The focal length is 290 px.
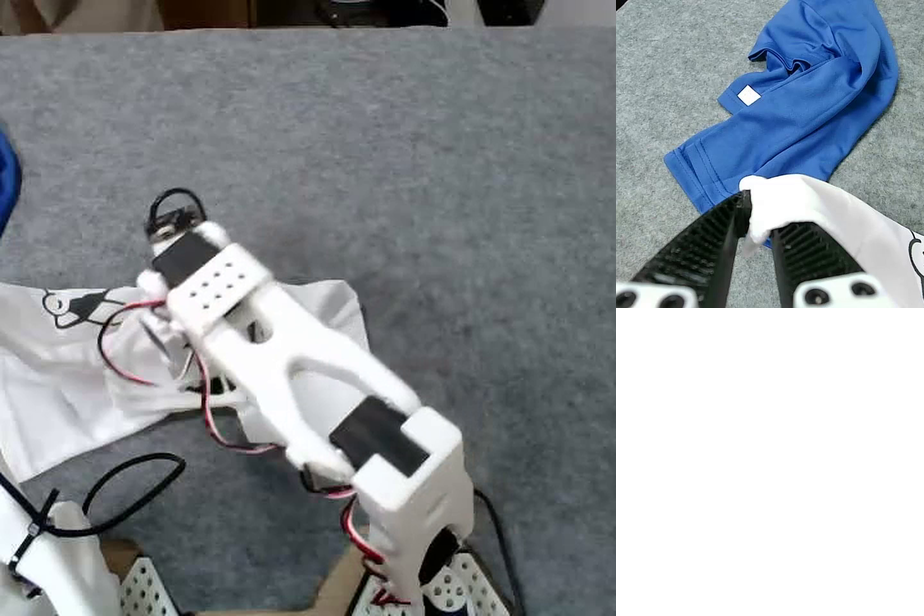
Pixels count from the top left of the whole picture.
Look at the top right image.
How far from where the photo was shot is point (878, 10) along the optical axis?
1.063 feet

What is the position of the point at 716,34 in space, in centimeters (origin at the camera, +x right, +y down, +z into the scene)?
(-6.6, -14.8, 36.2)

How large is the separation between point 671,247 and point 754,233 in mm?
35

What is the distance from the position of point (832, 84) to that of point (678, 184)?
174 millimetres

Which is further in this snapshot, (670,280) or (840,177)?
(840,177)

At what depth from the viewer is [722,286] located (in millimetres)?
93

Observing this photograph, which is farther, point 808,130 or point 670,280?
point 808,130

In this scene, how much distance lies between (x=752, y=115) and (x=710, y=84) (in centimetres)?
8.6

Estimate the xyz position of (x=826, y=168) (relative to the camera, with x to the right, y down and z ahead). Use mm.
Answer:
(49, 12, 256)

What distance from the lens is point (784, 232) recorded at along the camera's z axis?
0.107 meters

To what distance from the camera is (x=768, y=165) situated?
0.256 metres

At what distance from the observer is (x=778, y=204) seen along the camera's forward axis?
121 millimetres

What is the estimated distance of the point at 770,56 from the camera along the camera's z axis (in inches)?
12.28

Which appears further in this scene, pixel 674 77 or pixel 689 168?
pixel 674 77

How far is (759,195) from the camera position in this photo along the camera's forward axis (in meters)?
0.128

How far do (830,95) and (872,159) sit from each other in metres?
0.068

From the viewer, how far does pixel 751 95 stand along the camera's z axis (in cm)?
30.0
